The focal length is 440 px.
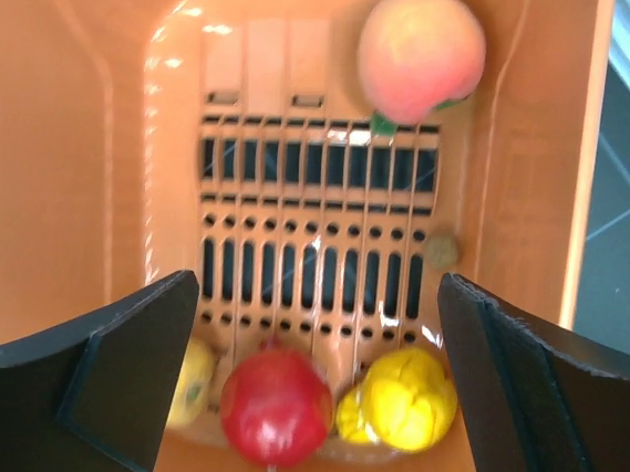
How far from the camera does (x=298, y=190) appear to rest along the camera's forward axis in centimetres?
32.0

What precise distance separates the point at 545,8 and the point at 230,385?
0.272 meters

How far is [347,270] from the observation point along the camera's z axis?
1.063ft

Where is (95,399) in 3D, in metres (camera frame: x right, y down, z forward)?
(-0.043, 0.033, 0.086)

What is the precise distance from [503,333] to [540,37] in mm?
165

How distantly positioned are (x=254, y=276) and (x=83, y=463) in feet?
0.820

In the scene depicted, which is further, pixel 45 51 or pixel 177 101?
pixel 177 101

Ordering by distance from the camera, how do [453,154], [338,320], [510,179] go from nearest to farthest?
[510,179], [453,154], [338,320]

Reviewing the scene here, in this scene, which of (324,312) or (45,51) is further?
(324,312)

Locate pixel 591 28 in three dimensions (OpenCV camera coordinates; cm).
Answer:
(10.1, -7.6, 15.4)

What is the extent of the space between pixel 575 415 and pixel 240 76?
30.0cm

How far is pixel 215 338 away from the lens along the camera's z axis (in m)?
0.338

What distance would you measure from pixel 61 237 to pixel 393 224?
0.214m

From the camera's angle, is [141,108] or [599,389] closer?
[599,389]

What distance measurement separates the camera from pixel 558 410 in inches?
2.92

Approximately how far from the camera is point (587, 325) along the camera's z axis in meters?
0.329

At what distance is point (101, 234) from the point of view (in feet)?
0.954

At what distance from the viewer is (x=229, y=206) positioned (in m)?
0.330

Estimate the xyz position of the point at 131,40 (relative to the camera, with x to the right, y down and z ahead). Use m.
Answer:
(-0.125, -0.133, 0.293)

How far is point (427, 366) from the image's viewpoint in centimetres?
28.0

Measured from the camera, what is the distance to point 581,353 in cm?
8.0

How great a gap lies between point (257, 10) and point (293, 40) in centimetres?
3.4

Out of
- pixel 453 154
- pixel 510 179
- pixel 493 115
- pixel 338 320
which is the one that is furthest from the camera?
pixel 338 320
